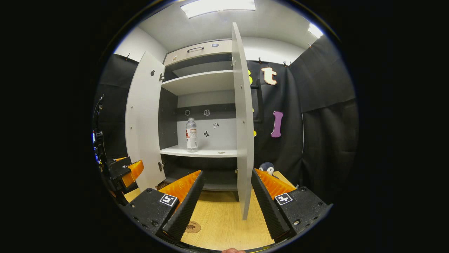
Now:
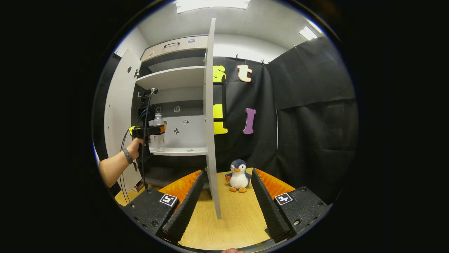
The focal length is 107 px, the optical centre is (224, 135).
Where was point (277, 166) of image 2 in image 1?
[301, 169]
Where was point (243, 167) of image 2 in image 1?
[271, 170]
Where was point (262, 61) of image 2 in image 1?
[284, 62]
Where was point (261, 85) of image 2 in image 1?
[286, 87]
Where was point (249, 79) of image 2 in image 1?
[274, 82]
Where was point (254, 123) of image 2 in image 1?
[282, 126]
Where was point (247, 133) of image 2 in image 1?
[275, 136]
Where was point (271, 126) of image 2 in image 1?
[298, 129]
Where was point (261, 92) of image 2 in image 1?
[287, 94]
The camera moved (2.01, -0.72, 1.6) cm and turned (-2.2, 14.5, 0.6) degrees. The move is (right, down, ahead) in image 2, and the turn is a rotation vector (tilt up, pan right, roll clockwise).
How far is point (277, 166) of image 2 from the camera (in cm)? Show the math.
In image 1: (301, 169)
Lens distortion: too large to triangulate
Estimated depth ≈ 104.9 cm
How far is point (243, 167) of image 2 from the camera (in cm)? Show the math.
In image 1: (271, 170)
Lens distortion: too large to triangulate
Estimated depth ≈ 57.3 cm
